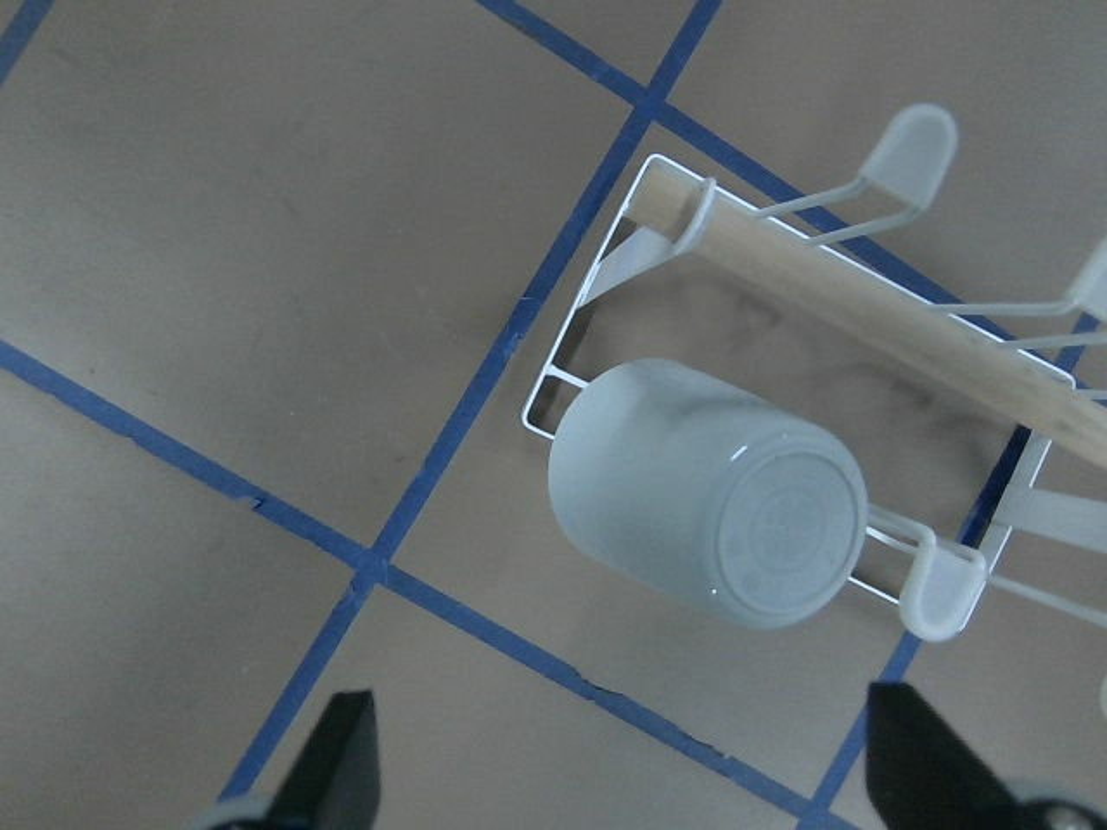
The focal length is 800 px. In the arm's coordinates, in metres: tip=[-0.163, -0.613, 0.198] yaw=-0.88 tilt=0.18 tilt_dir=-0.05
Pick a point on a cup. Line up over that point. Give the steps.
Cup: pixel (710, 493)
Spot straight below the gripper: (530, 555)
Offset right in the picture ≈ 0.033 m
Offset up in the picture ≈ 0.037 m
Picture right, in the arm's axes = (cos(yaw), sin(yaw)) = (cos(-0.88), sin(-0.88)) = (0.637, -0.771)
Picture up, in the arm's axes = (-sin(yaw), cos(yaw)) = (0.771, 0.637)
Move = offset right × picture right + offset up × picture up = 0.033 × (0.637, -0.771) + 0.037 × (0.771, 0.637) = (0.050, -0.002) m
New position = tip + move = (-0.163, -0.613) + (0.050, -0.002) = (-0.113, -0.615) m
Length of the move = √(0.050² + (-0.002)²) = 0.050 m
Lined up to begin with (within 0.02 m)? 0.050 ≥ 0.02, so no
